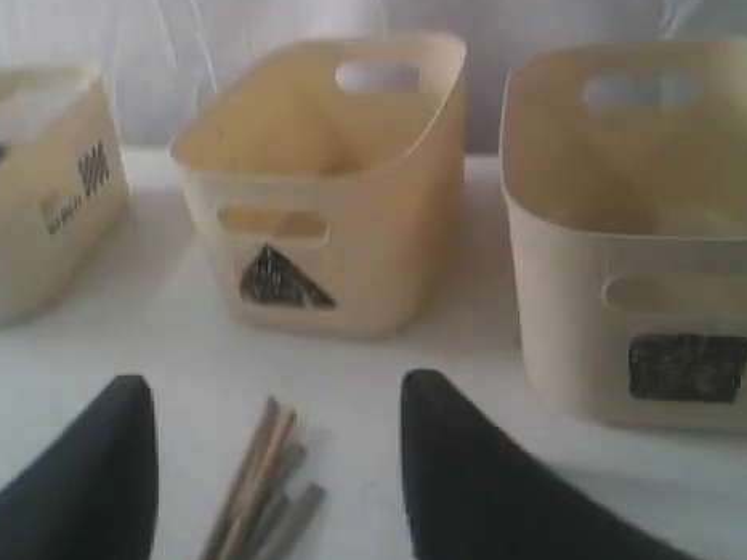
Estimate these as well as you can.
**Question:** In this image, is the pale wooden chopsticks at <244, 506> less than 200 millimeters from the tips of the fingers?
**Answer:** no

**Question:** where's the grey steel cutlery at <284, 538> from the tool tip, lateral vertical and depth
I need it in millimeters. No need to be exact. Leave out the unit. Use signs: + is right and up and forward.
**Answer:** [13, -238, 240]

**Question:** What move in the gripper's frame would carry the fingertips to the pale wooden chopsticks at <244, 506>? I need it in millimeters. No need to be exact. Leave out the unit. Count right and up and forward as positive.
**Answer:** [-9, -231, 257]

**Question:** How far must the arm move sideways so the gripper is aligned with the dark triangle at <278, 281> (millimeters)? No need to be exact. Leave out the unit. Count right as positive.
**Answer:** 13

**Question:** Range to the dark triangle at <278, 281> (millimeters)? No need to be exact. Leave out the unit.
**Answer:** 545

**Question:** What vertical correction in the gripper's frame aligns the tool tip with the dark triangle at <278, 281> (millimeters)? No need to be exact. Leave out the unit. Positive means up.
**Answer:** -158

